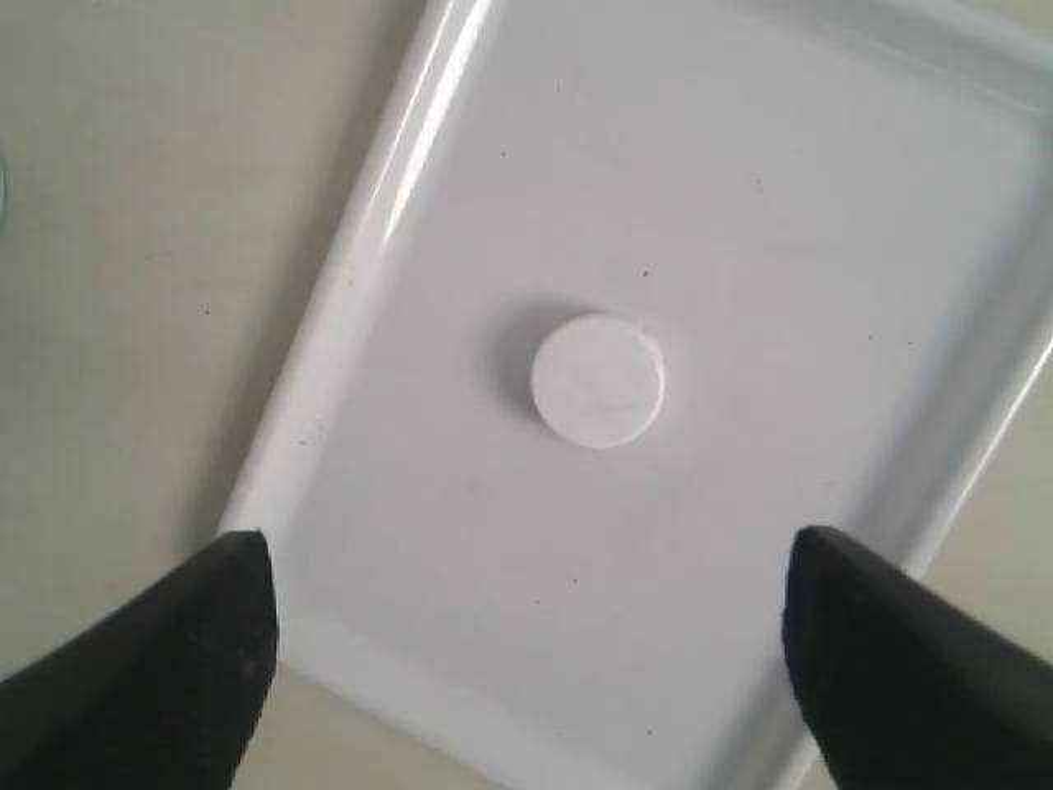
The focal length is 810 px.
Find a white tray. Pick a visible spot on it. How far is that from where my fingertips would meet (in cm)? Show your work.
Where the fingertips would meet: at (534, 591), depth ≈ 12.0 cm
White tray: at (802, 188), depth ≈ 23.6 cm
Forward = object depth − fingertip depth = 23.6 − 12.0 = 11.6 cm
Right of the fingertips ≈ 7.9 cm
Down from the fingertips ≈ -8.4 cm
Total distance = √(forward² + right² + down²) = √(11.6² + 7.9² + (-8.4)²) = 16.4 cm
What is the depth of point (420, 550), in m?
0.270
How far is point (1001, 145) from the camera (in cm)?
22.5
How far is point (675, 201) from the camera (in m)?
0.243
